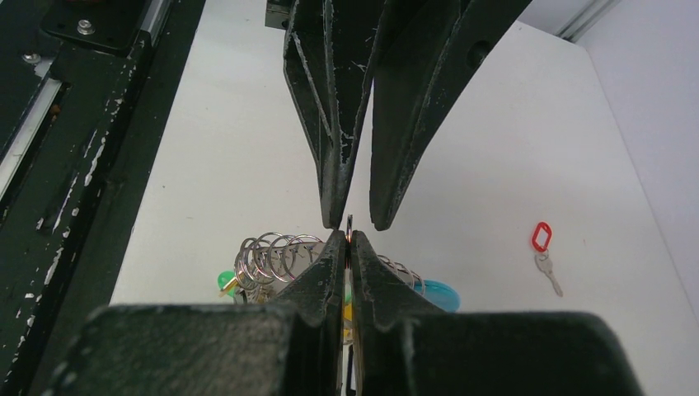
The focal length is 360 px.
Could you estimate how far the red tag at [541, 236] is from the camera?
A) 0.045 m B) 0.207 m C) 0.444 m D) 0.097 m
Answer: C) 0.444 m
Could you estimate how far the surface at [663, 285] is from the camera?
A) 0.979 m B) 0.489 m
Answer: B) 0.489 m
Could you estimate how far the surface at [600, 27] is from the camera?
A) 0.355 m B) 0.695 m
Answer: B) 0.695 m
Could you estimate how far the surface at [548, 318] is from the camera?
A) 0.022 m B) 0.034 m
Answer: B) 0.034 m
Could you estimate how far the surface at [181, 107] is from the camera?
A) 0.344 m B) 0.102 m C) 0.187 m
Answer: A) 0.344 m
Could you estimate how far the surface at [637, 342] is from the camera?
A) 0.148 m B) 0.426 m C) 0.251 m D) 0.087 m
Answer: B) 0.426 m
